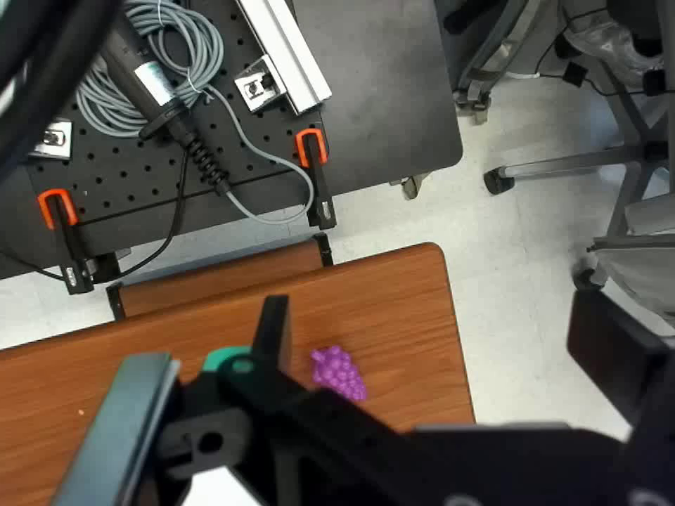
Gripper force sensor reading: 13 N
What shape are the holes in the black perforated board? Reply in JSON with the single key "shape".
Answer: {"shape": "round"}
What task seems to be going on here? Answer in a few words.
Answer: Robotic object manipulation on a table
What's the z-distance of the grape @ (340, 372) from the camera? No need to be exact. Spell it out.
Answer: Fifty-four centimetres
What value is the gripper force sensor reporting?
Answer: The gripper force sensor is reporting 13 N.
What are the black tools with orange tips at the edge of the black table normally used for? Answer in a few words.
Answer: Clamping things in place
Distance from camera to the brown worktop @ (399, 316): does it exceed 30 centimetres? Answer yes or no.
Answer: Yes
